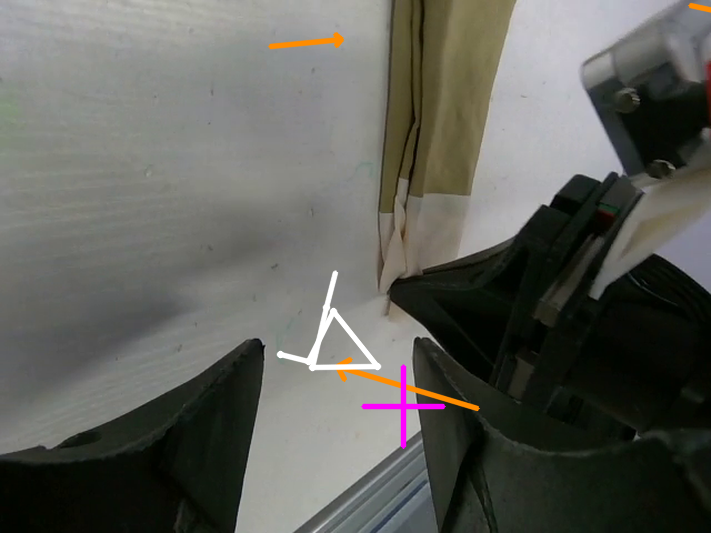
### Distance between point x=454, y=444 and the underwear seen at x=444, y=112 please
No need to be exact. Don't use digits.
eighteen centimetres

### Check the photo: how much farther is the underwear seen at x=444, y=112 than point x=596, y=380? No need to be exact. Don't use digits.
six centimetres

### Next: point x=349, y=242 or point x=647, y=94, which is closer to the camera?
point x=647, y=94

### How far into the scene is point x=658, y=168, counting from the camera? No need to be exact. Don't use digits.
eleven centimetres

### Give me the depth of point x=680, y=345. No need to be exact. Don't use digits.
fourteen centimetres

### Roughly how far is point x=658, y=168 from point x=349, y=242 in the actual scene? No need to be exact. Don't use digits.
fourteen centimetres

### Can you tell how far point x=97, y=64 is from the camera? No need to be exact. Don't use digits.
twelve centimetres

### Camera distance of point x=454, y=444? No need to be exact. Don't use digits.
nine centimetres

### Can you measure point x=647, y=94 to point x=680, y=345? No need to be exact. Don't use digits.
eight centimetres

